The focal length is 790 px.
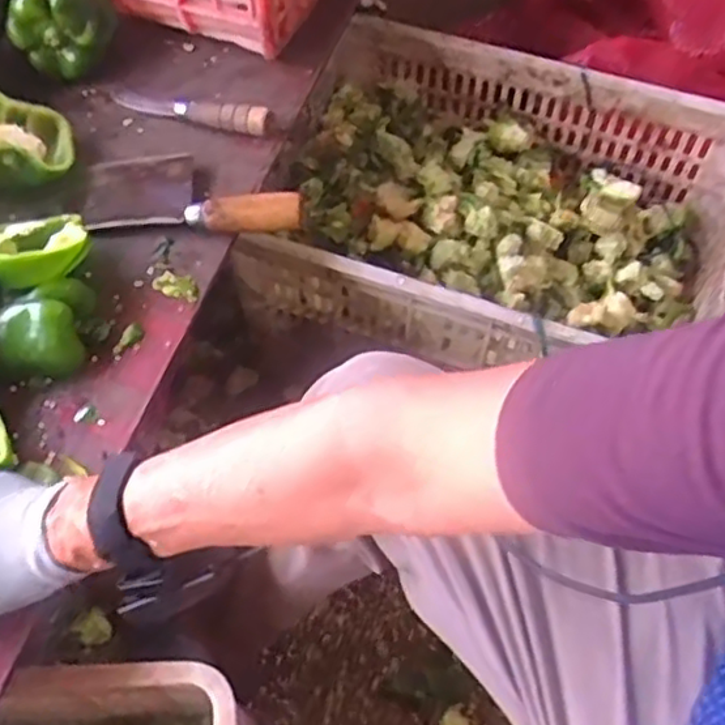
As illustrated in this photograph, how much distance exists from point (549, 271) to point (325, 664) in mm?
506

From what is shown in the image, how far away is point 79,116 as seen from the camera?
0.78 metres

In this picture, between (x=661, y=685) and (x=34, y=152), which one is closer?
(x=661, y=685)

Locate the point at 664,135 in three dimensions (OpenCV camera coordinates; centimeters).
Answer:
(35.2, -26.5, 93.8)

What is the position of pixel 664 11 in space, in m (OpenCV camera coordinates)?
(0.455, -0.529, 1.218)

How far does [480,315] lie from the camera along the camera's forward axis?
2.520 ft

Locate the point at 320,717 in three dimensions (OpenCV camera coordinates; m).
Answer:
(-0.045, 0.380, 0.838)

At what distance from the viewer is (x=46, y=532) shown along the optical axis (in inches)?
17.92

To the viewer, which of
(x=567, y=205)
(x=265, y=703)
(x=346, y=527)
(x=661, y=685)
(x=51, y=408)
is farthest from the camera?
(x=567, y=205)

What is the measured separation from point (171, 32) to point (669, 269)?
2.073 ft

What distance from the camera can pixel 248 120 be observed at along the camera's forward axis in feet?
2.48

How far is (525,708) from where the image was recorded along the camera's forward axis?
1.641 feet

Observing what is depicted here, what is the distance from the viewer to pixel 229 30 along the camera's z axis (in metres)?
0.80

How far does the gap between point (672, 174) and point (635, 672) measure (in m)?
0.69

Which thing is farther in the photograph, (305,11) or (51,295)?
(305,11)

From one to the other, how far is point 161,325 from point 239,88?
0.917 ft

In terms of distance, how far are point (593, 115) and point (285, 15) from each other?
1.239 ft

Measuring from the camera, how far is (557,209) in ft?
3.06

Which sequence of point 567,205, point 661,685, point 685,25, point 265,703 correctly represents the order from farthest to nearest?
point 685,25 > point 567,205 > point 265,703 > point 661,685

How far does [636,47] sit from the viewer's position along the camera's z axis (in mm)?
1040

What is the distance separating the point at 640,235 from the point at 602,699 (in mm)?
635

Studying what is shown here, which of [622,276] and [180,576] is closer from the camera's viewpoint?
[180,576]

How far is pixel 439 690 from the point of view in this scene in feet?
2.80
